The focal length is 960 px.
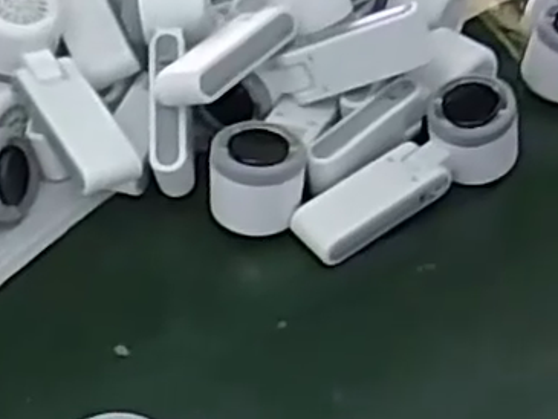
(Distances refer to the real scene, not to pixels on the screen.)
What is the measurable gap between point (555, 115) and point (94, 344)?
0.37 m

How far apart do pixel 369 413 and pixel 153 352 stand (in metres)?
0.13

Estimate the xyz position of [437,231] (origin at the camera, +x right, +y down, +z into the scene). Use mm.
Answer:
(103, 14, 616)

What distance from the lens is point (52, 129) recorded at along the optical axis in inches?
24.19

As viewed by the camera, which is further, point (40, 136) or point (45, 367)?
point (40, 136)

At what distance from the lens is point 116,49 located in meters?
0.68

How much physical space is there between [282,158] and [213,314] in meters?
0.10

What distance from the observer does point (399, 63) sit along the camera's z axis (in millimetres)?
650

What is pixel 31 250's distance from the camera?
0.62 m

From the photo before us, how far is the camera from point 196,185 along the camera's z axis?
635 mm

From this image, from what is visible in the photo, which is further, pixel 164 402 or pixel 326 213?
pixel 326 213

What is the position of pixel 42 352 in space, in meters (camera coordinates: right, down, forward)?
(-0.134, 0.082, 0.568)

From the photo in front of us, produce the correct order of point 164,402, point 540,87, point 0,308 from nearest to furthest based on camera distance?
point 164,402
point 0,308
point 540,87

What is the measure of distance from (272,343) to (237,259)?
0.07m

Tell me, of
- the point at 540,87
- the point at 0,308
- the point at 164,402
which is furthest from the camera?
the point at 540,87

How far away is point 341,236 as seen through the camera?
59.1cm

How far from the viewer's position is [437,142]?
2.057 ft

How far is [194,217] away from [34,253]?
0.10 meters

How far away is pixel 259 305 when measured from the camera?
1.901 ft

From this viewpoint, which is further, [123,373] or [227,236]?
[227,236]

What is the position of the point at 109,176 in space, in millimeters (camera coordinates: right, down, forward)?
(-104, -20, 614)

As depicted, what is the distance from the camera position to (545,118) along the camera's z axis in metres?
0.69

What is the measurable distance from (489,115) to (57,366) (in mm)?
304
